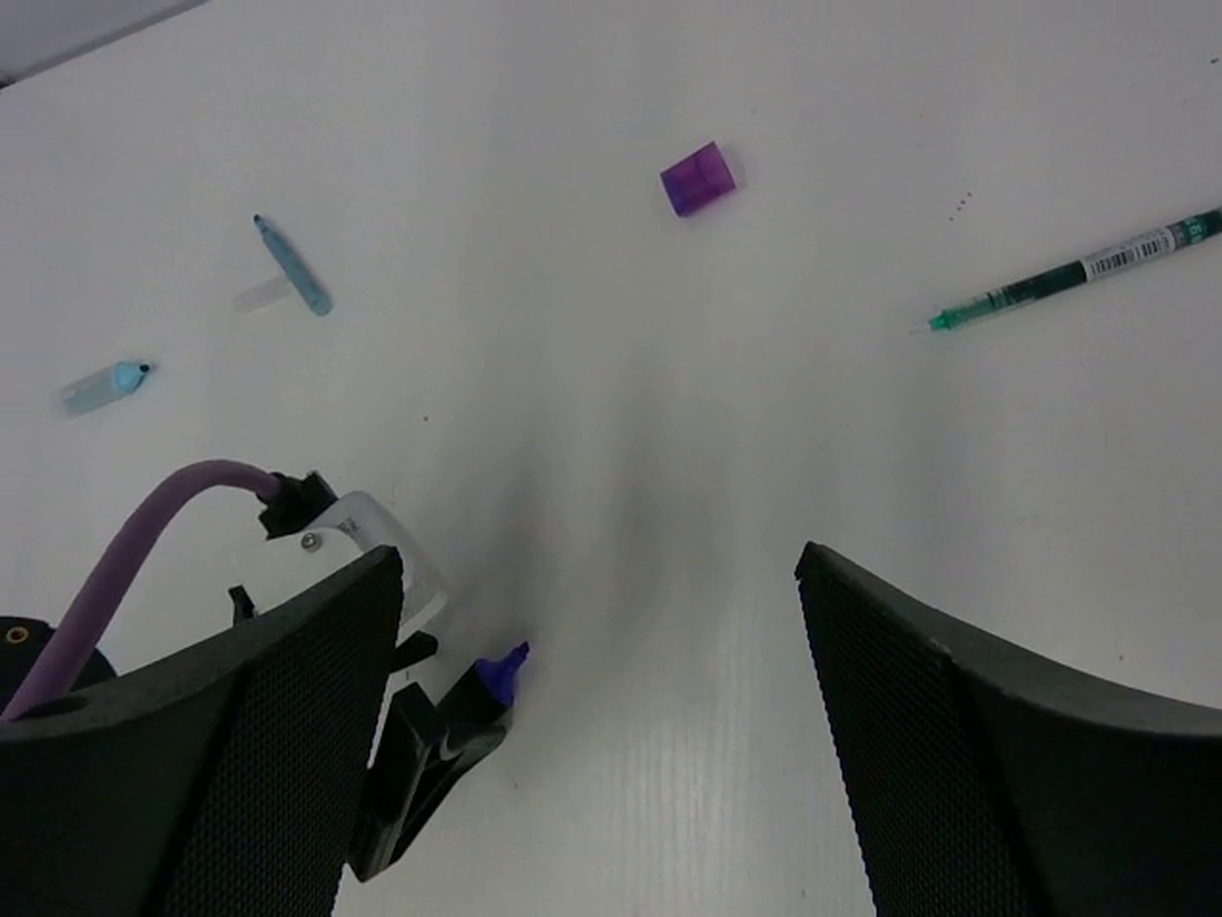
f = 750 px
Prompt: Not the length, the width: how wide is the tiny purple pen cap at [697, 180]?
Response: 1.2 inches

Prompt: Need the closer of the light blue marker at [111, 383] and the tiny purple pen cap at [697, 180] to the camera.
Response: the tiny purple pen cap

